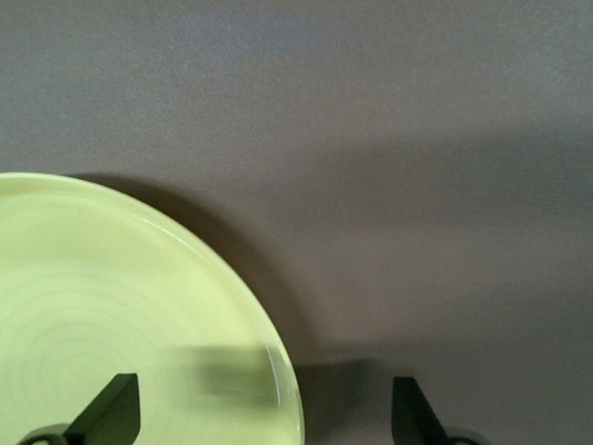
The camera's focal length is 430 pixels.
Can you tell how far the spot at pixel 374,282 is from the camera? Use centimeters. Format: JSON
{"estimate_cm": 15.4}
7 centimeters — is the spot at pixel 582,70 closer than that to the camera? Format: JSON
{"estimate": false}
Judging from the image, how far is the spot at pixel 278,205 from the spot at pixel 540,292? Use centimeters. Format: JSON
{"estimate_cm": 9.6}
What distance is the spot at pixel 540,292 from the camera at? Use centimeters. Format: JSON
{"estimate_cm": 14.8}
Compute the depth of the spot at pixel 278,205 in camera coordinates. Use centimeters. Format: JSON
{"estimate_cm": 15.3}
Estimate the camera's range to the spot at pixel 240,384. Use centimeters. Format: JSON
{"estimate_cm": 16.5}
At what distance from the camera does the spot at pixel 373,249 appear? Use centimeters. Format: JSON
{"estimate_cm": 15.2}
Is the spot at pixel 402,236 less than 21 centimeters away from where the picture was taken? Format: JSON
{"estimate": true}
